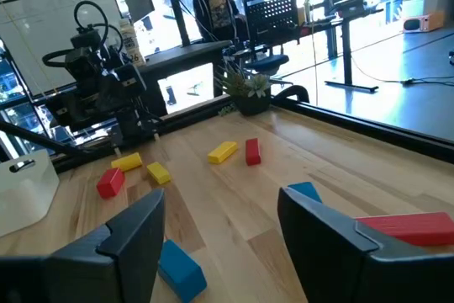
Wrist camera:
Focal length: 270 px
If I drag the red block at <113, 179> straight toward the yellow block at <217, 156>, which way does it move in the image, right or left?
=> Right
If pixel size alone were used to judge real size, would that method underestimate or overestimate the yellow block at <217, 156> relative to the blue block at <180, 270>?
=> Underestimate
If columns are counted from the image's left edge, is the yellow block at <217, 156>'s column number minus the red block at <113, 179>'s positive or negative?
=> Positive
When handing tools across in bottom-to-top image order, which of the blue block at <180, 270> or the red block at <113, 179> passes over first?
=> The blue block
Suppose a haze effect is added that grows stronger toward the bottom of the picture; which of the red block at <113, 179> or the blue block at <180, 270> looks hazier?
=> The blue block
